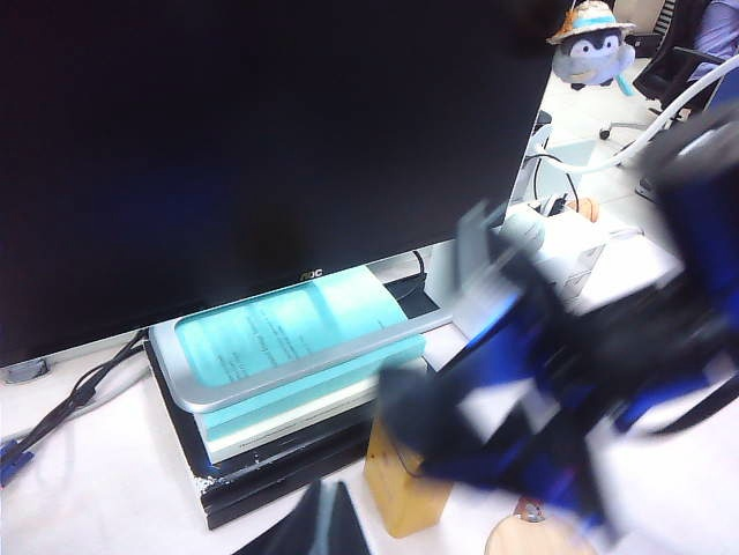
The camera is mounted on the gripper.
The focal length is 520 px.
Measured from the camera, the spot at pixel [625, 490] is 58.8 centimetres away.
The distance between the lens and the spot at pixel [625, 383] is 24.1 centimetres.
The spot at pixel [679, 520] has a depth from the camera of 56.8 centimetres.
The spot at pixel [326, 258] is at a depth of 51.3 centimetres.
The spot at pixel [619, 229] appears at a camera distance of 100.8 centimetres.
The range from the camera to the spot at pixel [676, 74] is 280.0 centimetres.
